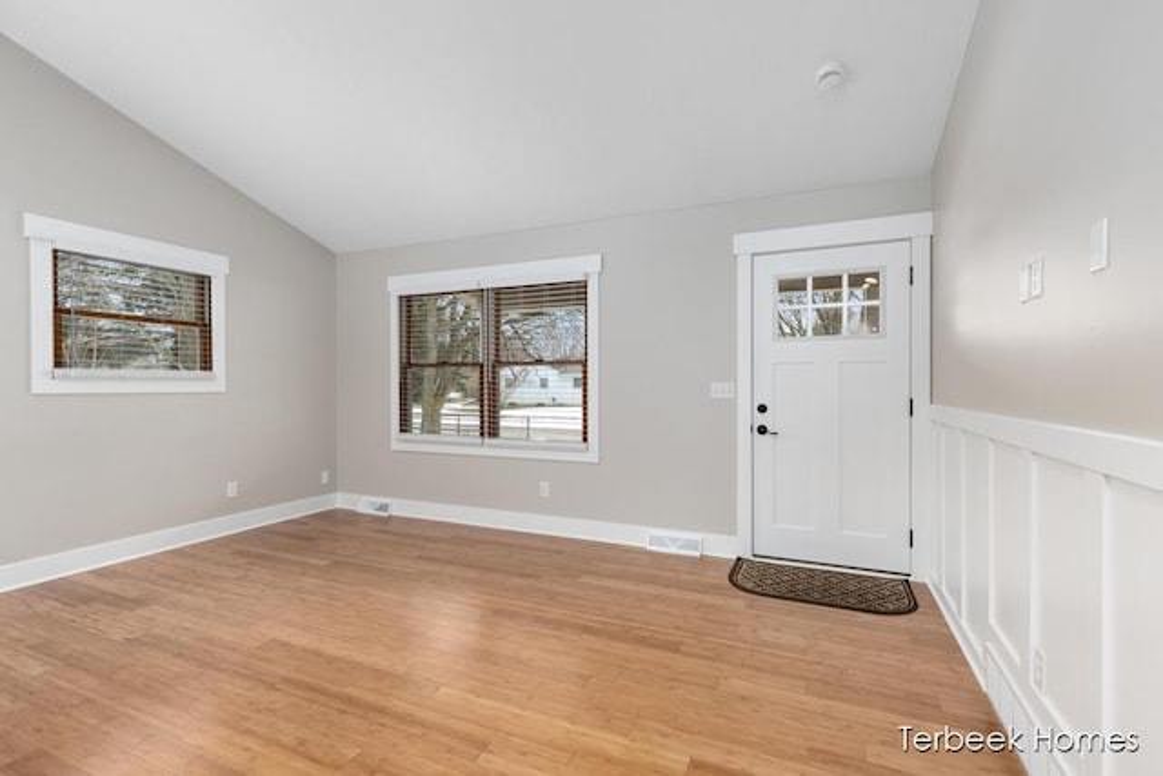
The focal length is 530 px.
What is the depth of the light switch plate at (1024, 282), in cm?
168.8
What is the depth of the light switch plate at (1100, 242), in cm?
124.0
